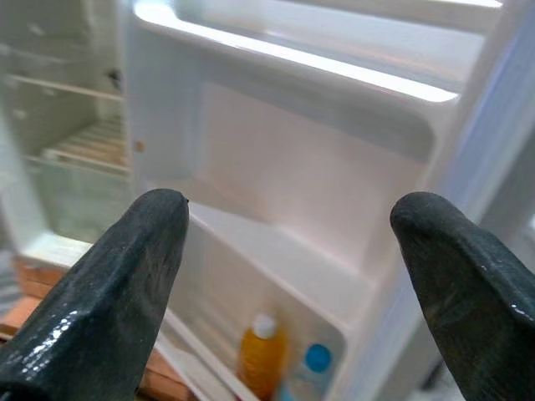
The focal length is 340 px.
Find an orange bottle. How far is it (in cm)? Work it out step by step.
Position in the image: (260, 354)
Edges: (239, 353), (285, 361)
Span in the image = sqrt((285 - 239)^2 + (361 - 353)^2) = 47 px
Real span ≈ 6.3 cm
Depth = focal length * real span / span in the image = 340 * 6.3 / 47 = 45.6 cm
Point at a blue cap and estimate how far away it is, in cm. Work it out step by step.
Position in the image: (318, 357)
Edges: (308, 348), (327, 367)
Span in the image = sqrt((327 - 308)^2 + (367 - 348)^2) = 27 px
Real span ≈ 2.9 cm
Depth = focal length * real span / span in the image = 340 * 2.9 / 27 = 36.5 cm
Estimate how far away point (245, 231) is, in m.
0.383
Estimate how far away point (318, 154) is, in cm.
32.9
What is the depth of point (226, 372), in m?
0.467
